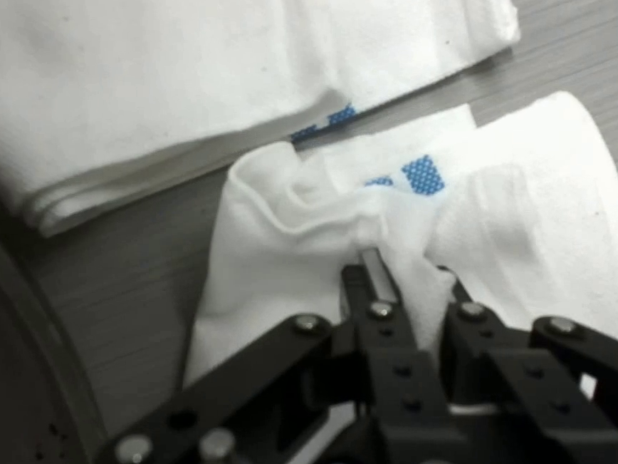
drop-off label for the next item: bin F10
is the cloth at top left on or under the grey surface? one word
On
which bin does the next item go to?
The next item goes to bin F10.
How far off is the surface at (423, 26) from whoever took this picture?
0.18 m
Compare the depth of the folded towel seen at (126, 65) and the surface at (11, 322). Which is farther?
the surface at (11, 322)
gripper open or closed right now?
The gripper looks closed, with fabric pinched between its fingers.
The surface at (11, 322) is how far from the white towel seen at (542, 242)?
0.19 m
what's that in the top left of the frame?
It's a folded white cloth.
